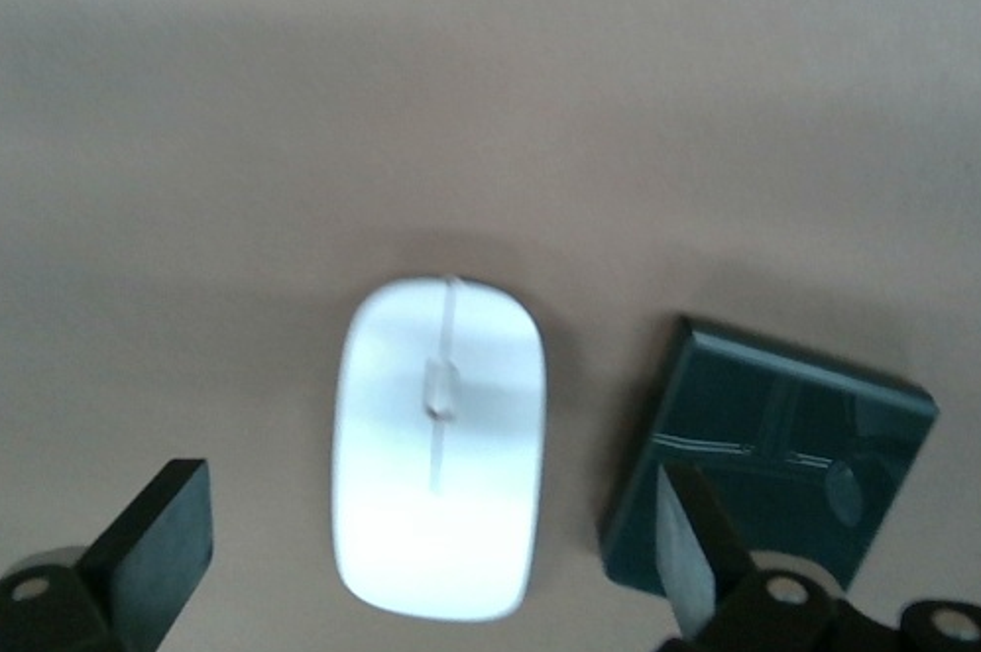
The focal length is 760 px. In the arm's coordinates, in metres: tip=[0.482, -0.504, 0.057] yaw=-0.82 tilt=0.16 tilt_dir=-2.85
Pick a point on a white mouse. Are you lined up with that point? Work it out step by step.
White mouse: pixel (439, 442)
Where the gripper would land: (454, 413)
Offset right in the picture ≈ -0.005 m
Offset up in the picture ≈ -0.008 m
Picture right, in the arm's axes = (cos(yaw), sin(yaw)) = (cos(-0.82), sin(-0.82)) = (0.682, -0.731)
Picture up, in the arm's axes = (-sin(yaw), cos(yaw)) = (0.731, 0.682)
Move = offset right * picture right + offset up * picture up = -0.005 * (0.682, -0.731) + (-0.008) * (0.731, 0.682) = (-0.009, -0.002) m
Target = tip + move = (0.482, -0.504) + (-0.009, -0.002) = (0.473, -0.506) m
Distance to move = sqrt((-0.009)^2 + (-0.002)^2) = 0.009 m
Lined up (within 0.02 m)? 0.009 < 0.02, so yes
